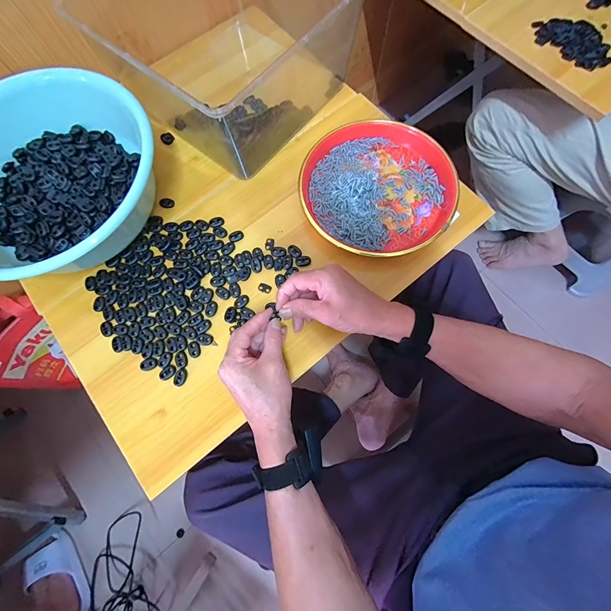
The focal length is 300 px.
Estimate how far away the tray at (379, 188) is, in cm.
43.0
